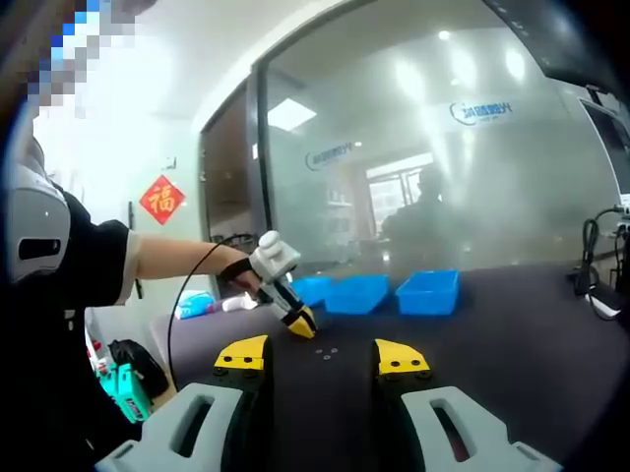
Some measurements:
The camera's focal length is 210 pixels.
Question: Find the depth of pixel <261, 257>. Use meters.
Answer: 0.339

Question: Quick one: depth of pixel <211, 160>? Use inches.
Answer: 62.3

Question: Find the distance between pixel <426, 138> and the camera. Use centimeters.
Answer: 56.8

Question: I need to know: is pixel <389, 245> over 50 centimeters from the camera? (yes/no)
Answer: yes

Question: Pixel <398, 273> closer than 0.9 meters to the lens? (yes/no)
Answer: yes

